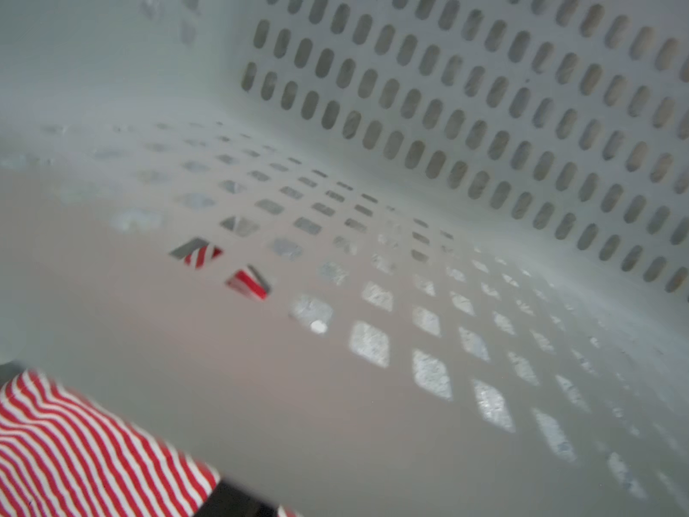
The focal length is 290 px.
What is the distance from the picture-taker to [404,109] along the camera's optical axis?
0.444 ft

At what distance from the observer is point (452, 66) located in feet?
0.423

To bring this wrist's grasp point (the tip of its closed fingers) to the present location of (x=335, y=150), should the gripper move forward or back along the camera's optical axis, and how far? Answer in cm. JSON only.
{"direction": "forward", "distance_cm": 4.8}

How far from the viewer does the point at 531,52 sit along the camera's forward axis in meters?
0.124

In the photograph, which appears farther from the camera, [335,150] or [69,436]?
[69,436]

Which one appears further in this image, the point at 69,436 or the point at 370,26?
the point at 69,436

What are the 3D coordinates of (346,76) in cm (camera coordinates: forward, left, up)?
(13.5, -0.1, 8.0)

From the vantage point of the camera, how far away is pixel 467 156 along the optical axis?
13.8 centimetres

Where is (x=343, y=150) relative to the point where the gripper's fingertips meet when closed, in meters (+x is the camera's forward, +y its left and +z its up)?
(0.048, -0.002, 0.099)

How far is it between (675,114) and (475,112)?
80mm

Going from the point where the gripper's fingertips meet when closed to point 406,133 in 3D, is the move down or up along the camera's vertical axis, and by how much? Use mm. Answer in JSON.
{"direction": "up", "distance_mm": 105}

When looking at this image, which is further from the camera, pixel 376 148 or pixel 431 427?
pixel 376 148

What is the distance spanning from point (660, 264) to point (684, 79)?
74 millimetres

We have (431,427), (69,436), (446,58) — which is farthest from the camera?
(69,436)

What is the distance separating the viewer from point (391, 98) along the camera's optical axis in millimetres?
135

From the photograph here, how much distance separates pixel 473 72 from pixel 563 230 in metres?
0.081

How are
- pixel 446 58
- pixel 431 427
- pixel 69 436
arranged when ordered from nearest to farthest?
pixel 431 427 < pixel 446 58 < pixel 69 436

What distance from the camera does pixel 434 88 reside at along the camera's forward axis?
132 mm

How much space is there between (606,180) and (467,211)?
0.198 feet

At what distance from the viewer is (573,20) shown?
0.391ft

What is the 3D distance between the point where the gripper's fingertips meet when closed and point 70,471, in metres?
0.210

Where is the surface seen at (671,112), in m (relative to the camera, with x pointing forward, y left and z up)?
(0.123, -0.137, 0.057)

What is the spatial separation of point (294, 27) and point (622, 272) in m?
0.188

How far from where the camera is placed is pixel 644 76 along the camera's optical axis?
0.397ft

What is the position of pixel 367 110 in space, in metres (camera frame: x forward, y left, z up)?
(0.137, -0.011, 0.065)

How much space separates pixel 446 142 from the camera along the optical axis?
0.449ft
